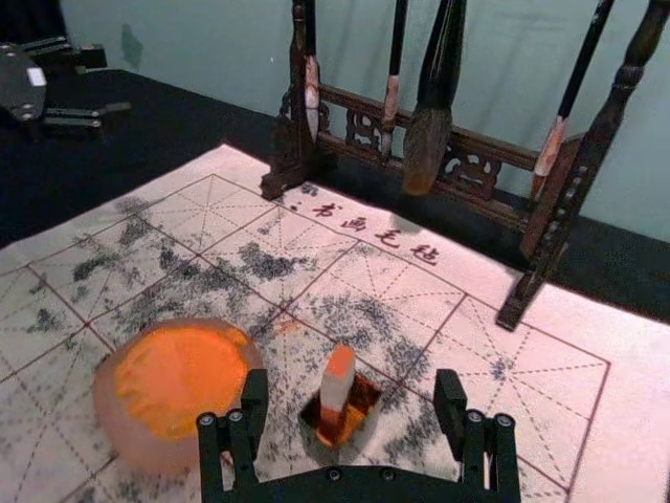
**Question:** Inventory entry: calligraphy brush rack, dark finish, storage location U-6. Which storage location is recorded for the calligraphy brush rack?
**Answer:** U-6

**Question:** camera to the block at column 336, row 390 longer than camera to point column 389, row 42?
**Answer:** no

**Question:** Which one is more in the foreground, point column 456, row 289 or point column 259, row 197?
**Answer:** The closer one is point column 456, row 289.

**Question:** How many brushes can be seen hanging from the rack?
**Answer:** There are four brushes hanging from the rack.

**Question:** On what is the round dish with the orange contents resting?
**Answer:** On the white mat with grid lines

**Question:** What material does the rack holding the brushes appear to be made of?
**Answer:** Dark carved wood

